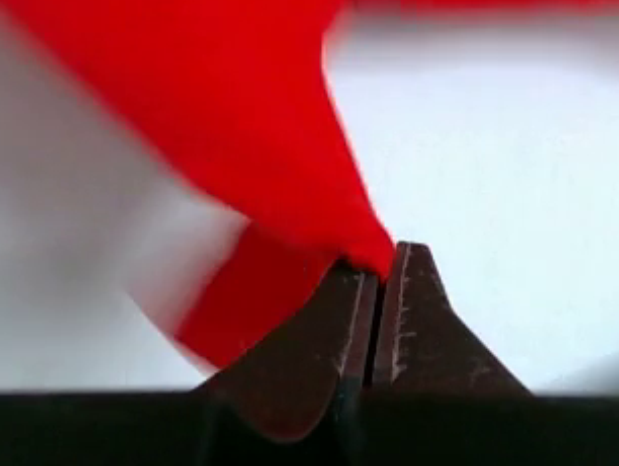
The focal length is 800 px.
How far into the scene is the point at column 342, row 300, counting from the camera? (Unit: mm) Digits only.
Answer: 111
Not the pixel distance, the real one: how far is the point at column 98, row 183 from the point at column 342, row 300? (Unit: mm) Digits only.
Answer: 215
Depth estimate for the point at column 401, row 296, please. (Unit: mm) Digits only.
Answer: 113
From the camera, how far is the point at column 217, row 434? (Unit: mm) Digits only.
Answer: 42
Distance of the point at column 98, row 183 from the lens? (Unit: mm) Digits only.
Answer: 308
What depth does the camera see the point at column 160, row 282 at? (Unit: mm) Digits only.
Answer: 323
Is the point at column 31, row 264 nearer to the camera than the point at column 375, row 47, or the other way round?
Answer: point at column 31, row 264
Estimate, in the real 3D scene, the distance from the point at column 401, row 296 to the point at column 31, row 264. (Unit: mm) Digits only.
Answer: 218
